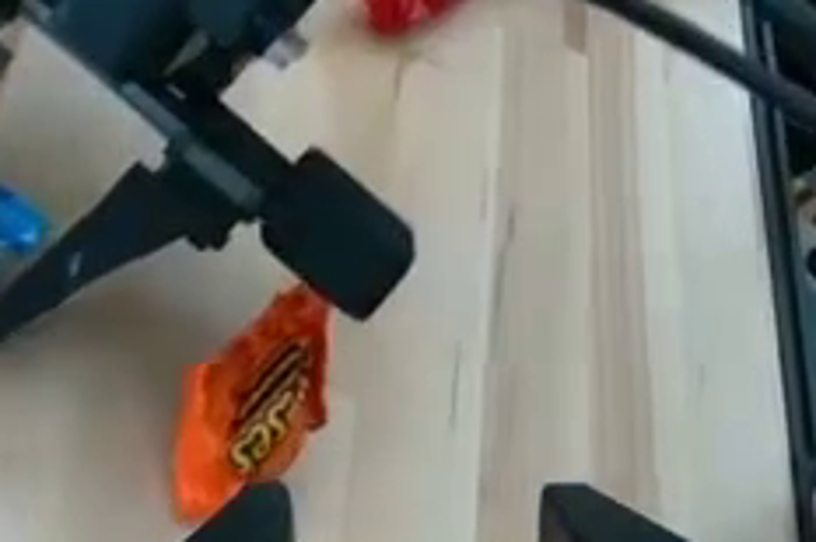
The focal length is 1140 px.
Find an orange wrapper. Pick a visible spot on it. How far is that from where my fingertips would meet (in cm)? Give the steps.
Where the fingertips would meet: pixel (423, 530), depth ≈ 11.0 cm
Orange wrapper: pixel (257, 389), depth ≈ 31.0 cm
Forward = object depth − fingertip depth = 31.0 − 11.0 = 20.0 cm
Right of the fingertips ≈ -2.7 cm
Down from the fingertips ≈ -0.3 cm
Distance = √(forward² + right² + down²) = √(20.0² + (-2.7)² + (-0.3)²) = 20.2 cm
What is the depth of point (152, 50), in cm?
25.5
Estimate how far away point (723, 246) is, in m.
0.478
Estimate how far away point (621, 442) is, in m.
0.399
